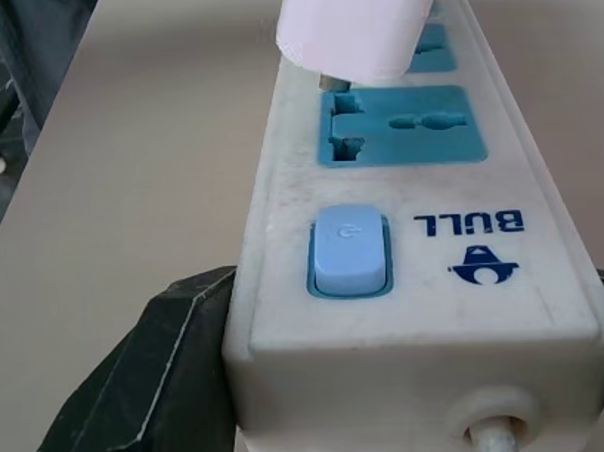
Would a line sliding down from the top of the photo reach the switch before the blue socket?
no

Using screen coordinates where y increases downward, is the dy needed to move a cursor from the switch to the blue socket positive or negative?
negative

